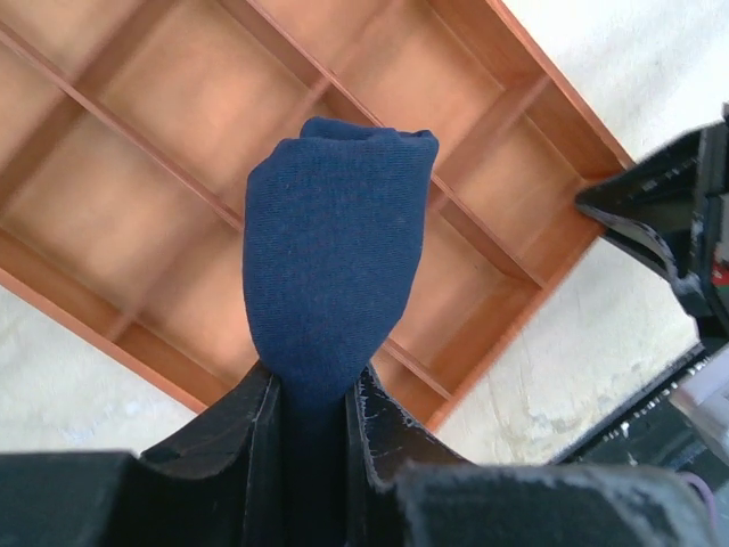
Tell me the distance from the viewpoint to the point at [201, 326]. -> about 28.7 centimetres
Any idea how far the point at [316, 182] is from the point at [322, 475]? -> about 6.5 centimetres
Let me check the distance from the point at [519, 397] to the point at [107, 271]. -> about 28.5 centimetres
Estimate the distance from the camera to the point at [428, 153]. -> about 11.6 centimetres
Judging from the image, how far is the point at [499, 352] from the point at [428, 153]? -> about 19.6 centimetres
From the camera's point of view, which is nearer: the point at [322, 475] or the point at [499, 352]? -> the point at [322, 475]
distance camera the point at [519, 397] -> about 35.7 centimetres
